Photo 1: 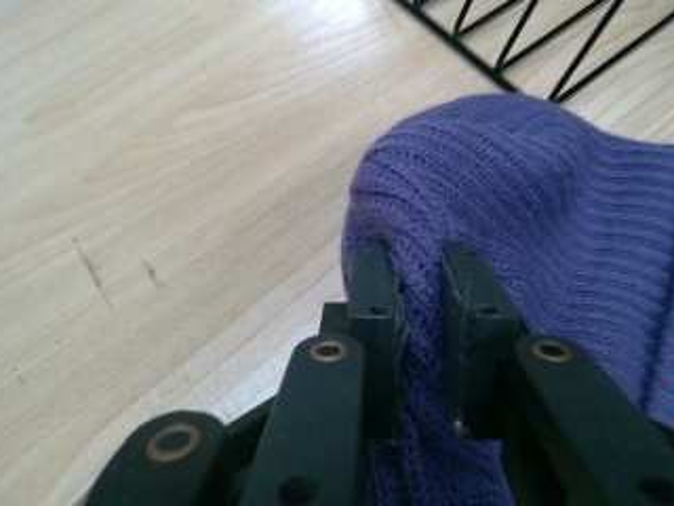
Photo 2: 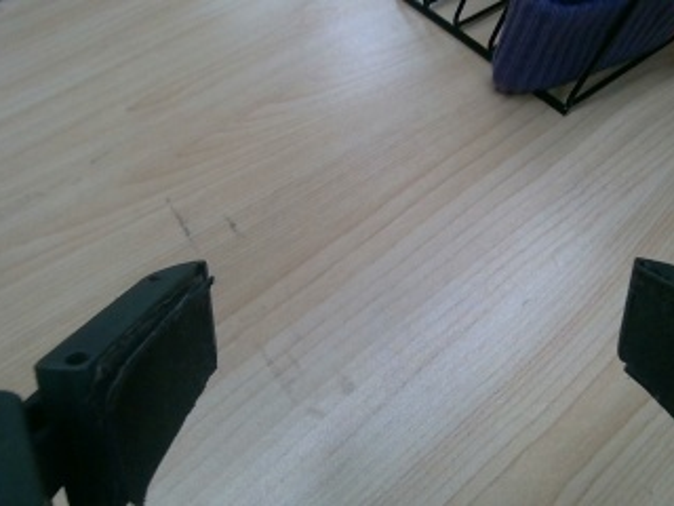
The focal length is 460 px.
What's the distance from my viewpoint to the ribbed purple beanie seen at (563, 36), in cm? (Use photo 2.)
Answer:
21.8 centimetres
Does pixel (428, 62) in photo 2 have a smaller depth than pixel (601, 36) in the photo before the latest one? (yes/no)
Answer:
No
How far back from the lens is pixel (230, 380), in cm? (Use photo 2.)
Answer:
19.7 centimetres
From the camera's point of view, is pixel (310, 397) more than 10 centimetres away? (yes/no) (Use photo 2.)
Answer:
Yes
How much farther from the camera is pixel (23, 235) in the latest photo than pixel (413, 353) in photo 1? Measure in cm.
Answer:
15.5 centimetres
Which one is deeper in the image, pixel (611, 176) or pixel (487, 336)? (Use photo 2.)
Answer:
Pixel (611, 176)
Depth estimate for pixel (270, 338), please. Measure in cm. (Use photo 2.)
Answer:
20.4 centimetres
